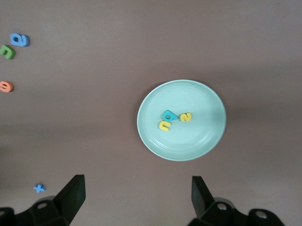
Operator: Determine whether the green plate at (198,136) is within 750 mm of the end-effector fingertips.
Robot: yes
